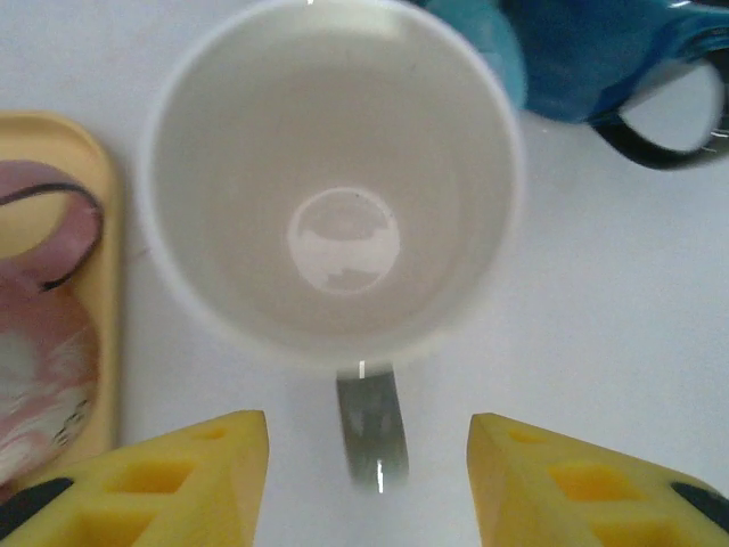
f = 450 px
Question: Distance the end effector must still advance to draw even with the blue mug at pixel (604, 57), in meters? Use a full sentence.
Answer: The gripper's remaining advance to be level with the blue mug at pixel (604, 57) is 0.094 meters.

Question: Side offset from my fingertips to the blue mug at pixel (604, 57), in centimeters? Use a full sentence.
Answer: Lining my fingers up with the blue mug at pixel (604, 57) takes a sideways move of 7.7 centimeters right.

